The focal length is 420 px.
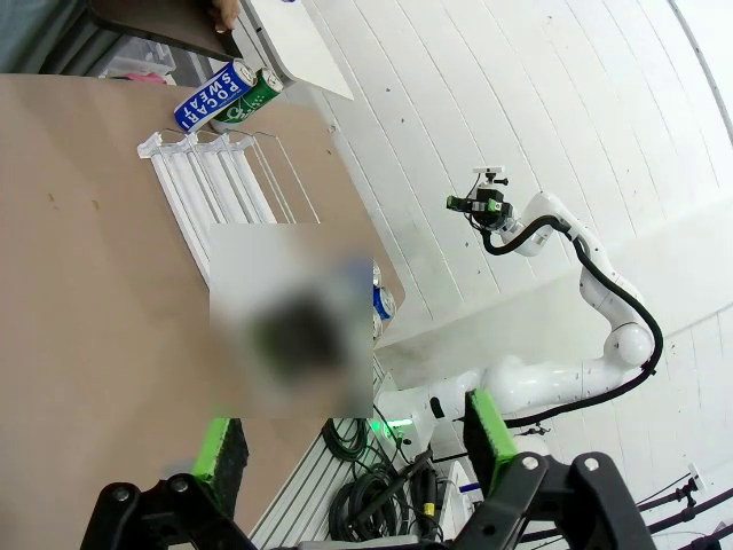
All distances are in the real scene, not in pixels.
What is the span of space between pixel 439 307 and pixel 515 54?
4.433ft

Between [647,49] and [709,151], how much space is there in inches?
23.62

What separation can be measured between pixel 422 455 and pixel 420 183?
1.343m

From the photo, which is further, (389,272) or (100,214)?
(389,272)

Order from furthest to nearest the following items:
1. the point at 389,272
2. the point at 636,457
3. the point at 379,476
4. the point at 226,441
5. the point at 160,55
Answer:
1. the point at 636,457
2. the point at 160,55
3. the point at 389,272
4. the point at 379,476
5. the point at 226,441

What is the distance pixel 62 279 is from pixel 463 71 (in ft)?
6.473

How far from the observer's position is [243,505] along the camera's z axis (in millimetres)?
415

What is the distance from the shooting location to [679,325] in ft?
5.697

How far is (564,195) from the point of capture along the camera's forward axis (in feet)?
5.996

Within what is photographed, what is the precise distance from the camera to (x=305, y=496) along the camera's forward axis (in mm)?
711

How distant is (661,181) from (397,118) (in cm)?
137.6

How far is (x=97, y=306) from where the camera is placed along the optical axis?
35.4cm

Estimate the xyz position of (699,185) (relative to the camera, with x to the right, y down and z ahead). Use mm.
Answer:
(1672, -473, 1559)

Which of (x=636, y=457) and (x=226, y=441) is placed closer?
(x=226, y=441)

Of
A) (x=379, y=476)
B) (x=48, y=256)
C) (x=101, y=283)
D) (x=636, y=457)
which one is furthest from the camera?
(x=636, y=457)

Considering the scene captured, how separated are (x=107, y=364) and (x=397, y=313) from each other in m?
1.935

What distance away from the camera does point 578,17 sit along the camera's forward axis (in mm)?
1571

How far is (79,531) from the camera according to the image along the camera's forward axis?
243 millimetres

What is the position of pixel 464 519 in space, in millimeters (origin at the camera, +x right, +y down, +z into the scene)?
(292, 705, 1058)

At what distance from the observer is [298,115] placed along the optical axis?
0.964 m

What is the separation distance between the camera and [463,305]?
209.5 centimetres

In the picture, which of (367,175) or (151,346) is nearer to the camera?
(151,346)

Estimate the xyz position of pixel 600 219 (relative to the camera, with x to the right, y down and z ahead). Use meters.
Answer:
(1.150, -0.294, 1.792)
